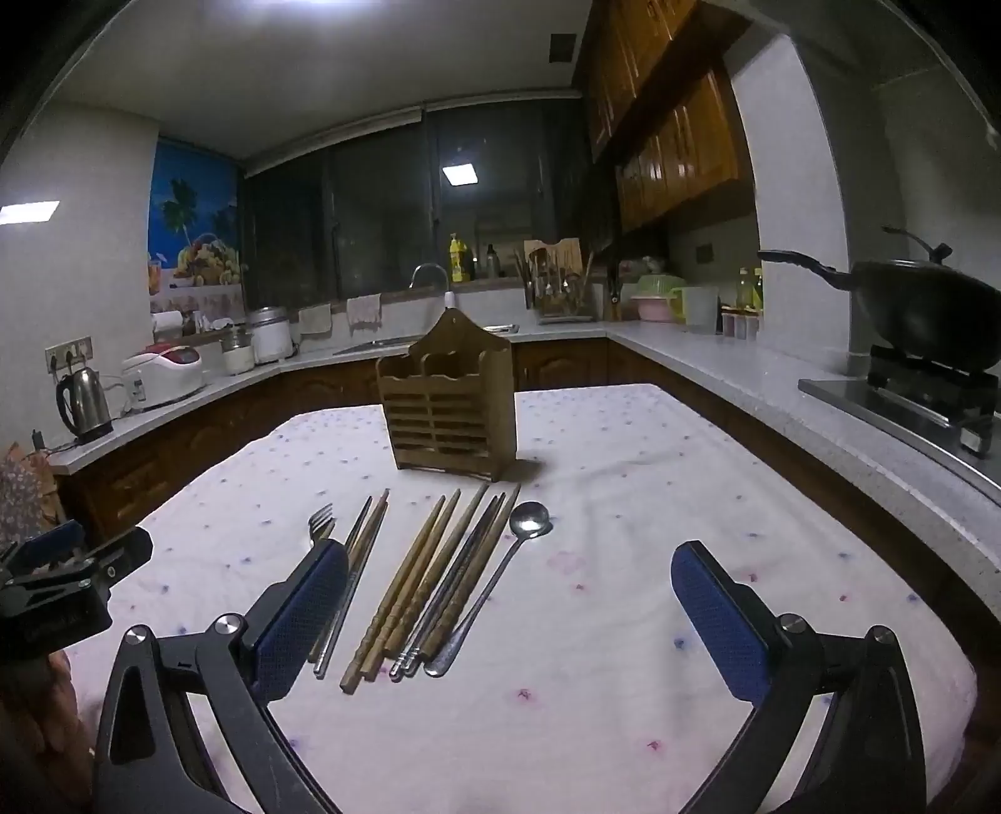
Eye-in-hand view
Q1. Give me the width of the wooden holder at 446,397, please. In millimetres, please. Answer in JSON.
A1. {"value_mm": 159}

Q2. camera to the wooden holder at 446,397 distance pls
In millimetres, please. Answer in JSON.
A2. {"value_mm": 408}

